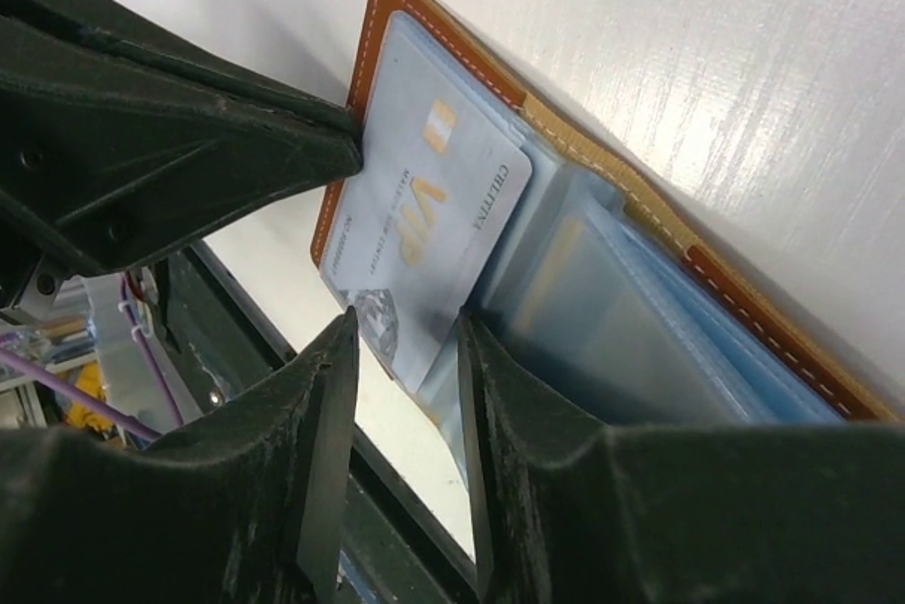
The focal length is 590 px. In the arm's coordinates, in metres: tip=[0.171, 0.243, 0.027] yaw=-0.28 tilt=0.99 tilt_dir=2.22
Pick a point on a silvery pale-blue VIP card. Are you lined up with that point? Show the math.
Silvery pale-blue VIP card: at (422, 216)
Where the gripper would land if lowered vertically: (431, 319)
Gap right in the picture: about -0.004 m
Gap up in the picture: about 0.027 m
Picture right, in the arm's axes = (cos(yaw), sin(yaw)) = (cos(-0.28), sin(-0.28)) = (0.961, -0.276)
Picture up, in the arm's axes = (-sin(yaw), cos(yaw)) = (0.276, 0.961)
Move = gap right * picture right + gap up * picture up = -0.004 * (0.961, -0.276) + 0.027 * (0.276, 0.961) = (0.004, 0.027) m
Goal = tip + move = (0.171, 0.243) + (0.004, 0.027) = (0.175, 0.270) m
Length of the move = sqrt(0.004^2 + 0.027^2) = 0.027 m
Lined up (within 0.02 m)? 0.027 >= 0.02, so no
